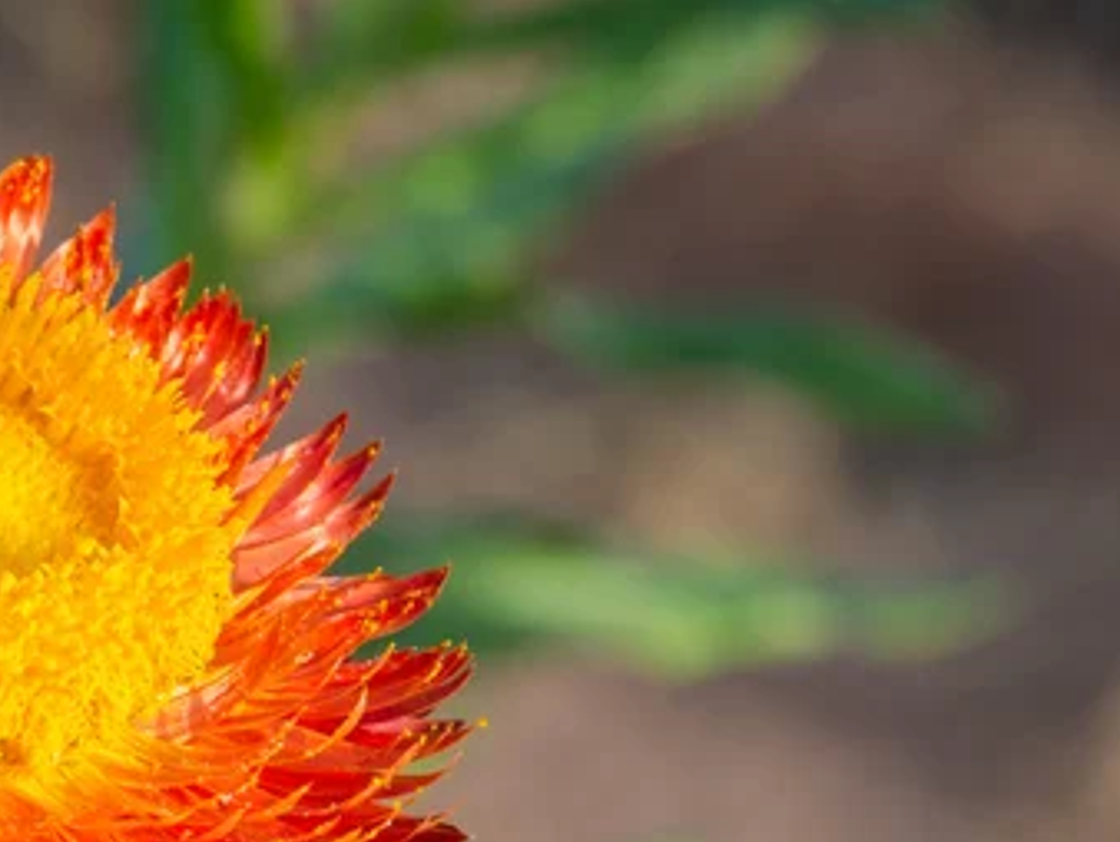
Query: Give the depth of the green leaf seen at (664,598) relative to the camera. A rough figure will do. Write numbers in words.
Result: three hundred millimetres
